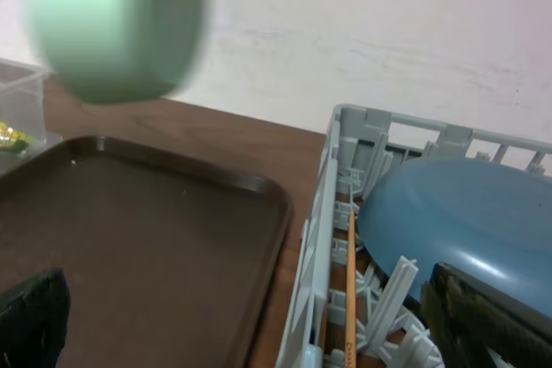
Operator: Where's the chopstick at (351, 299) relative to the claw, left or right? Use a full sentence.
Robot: Relative to the end effector, the chopstick at (351, 299) falls on the right.
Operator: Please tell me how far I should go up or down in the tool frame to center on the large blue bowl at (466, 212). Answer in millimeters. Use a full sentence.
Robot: The TCP, moving up or down in the gripper frame to center on the large blue bowl at (466, 212), needs to go 70 mm down.
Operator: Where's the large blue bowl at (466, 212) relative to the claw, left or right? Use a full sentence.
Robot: Relative to the end effector, the large blue bowl at (466, 212) falls on the right.
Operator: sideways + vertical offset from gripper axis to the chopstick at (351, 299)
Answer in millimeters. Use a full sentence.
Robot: Aligning the claw with the chopstick at (351, 299) in the gripper's frame takes 86 mm right and 142 mm down.
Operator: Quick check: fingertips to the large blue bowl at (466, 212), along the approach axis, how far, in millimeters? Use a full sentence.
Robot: Measured along the approach axis, the fingertips are short of the large blue bowl at (466, 212) by 154 mm.
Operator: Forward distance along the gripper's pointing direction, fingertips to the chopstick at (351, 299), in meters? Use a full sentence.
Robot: Ignoring sideways offset, the chopstick at (351, 299) is ahead of the fingertips along the gripper's axis by 0.143 m.
